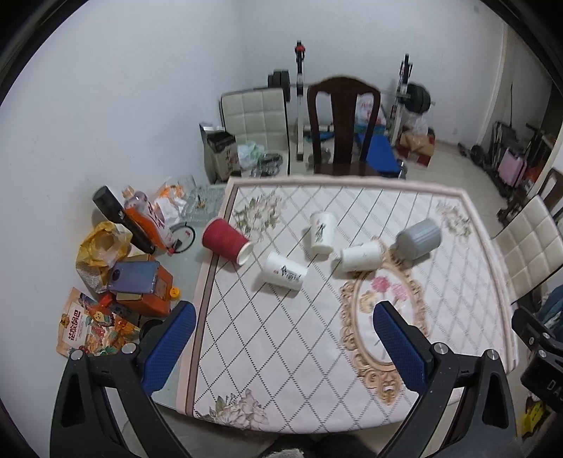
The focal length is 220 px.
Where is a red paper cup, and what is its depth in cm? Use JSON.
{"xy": [221, 239], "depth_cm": 48.1}
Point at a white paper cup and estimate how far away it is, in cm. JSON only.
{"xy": [362, 258], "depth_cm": 44.0}
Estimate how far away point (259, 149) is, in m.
1.220
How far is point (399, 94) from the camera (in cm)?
143.1
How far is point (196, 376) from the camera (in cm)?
36.6
